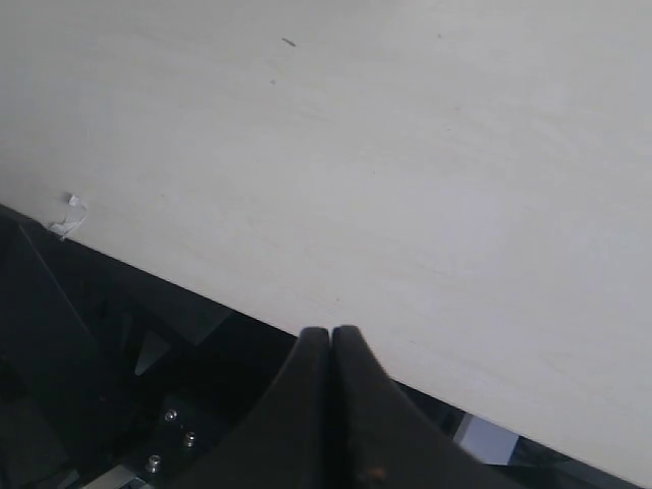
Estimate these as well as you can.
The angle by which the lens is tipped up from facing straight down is 21°.
